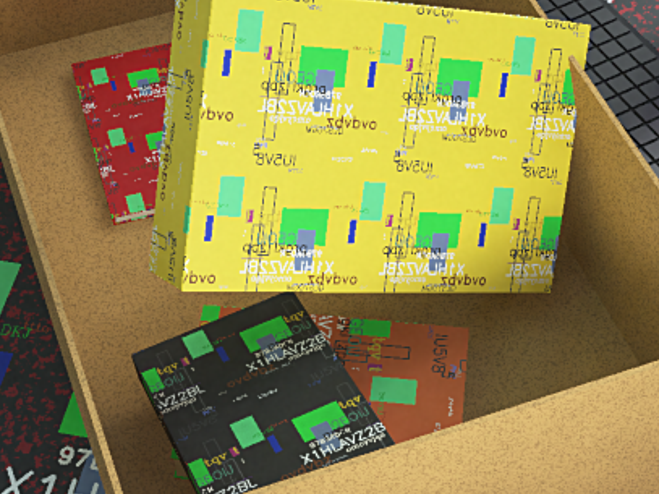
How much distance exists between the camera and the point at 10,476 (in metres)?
1.074

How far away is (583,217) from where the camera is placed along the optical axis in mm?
1149

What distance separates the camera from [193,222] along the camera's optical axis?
0.979 metres

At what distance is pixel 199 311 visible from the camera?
116.1 cm

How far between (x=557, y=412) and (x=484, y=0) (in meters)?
0.420

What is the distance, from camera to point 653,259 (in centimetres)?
105.0

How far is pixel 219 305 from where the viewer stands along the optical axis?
1164 mm

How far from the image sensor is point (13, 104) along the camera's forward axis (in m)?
1.305

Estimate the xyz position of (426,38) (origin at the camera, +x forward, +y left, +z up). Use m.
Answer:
(1.032, -0.065, 0.141)

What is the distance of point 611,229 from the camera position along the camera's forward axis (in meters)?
1.105

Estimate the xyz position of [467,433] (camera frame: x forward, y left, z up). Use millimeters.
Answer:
(899, -81, -109)

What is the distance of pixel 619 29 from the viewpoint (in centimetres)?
133.1

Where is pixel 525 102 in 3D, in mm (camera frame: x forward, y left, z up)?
(1082, -138, 102)
